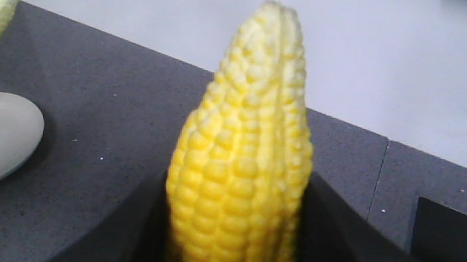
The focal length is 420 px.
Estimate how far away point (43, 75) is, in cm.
76.5
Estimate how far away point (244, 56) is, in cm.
9.8
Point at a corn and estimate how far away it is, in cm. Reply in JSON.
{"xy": [239, 171], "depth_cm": 9.1}
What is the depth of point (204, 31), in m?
0.775
